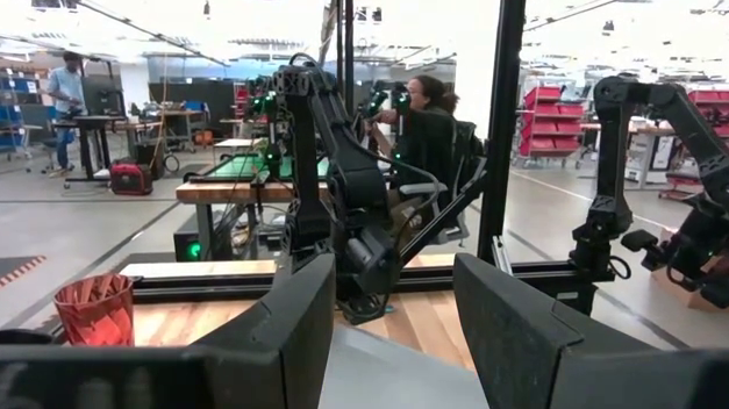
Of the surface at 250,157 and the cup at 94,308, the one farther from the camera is the surface at 250,157.
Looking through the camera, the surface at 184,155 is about five hundred fifty-three centimetres away.
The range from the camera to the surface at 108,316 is fifty-one centimetres.
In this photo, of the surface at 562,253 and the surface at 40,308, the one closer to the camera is the surface at 40,308.
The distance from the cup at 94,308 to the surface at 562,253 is three hundred twenty-two centimetres.
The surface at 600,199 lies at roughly seventy-eight centimetres from the camera.
